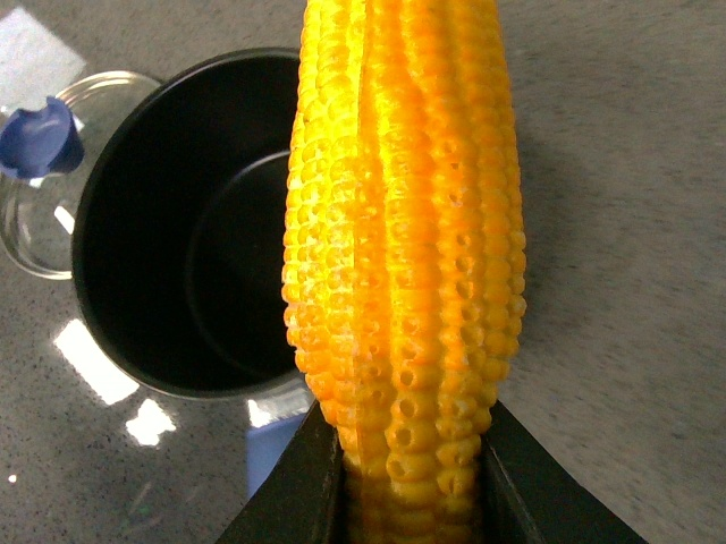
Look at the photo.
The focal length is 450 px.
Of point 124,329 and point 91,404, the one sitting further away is point 91,404.
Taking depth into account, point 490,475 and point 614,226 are 21.3 centimeters apart.
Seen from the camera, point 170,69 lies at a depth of 34.4 centimeters.
